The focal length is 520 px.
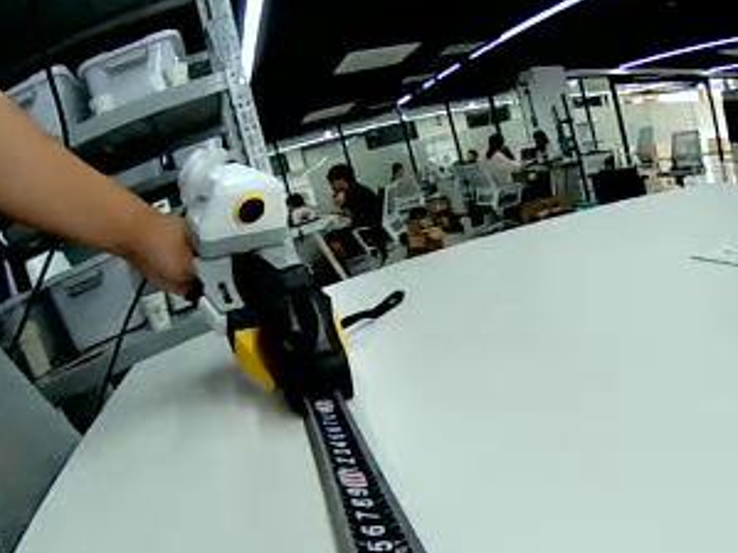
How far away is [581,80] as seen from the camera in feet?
18.017

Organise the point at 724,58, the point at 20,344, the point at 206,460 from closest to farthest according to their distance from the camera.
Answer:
the point at 206,460 < the point at 20,344 < the point at 724,58

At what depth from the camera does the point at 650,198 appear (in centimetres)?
86.8

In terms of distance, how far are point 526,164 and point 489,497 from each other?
5593 millimetres

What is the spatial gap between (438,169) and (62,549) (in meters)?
5.807

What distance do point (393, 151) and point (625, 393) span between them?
5872 mm

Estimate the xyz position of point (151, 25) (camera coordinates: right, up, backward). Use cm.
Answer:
(-81.3, 96.7, -167.4)

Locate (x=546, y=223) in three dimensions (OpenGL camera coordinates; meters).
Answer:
(0.284, 0.094, -0.815)

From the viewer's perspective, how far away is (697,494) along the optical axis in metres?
0.135

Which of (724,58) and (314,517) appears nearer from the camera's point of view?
(314,517)

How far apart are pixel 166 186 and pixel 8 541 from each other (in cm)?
221.5

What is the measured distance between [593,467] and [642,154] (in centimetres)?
593.3

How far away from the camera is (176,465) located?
293 mm

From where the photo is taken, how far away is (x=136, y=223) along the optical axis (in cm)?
42.4

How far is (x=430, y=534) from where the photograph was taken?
0.537ft

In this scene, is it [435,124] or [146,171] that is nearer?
[146,171]

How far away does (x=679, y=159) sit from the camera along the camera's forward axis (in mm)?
4939

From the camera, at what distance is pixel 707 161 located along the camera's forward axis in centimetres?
501.4

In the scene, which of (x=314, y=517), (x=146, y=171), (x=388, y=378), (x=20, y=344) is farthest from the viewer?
(x=146, y=171)

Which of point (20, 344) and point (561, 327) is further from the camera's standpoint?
point (20, 344)

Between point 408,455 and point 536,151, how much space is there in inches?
224.32

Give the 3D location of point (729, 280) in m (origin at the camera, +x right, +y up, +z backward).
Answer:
(0.270, 0.011, -0.331)

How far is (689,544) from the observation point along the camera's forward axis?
0.383ft
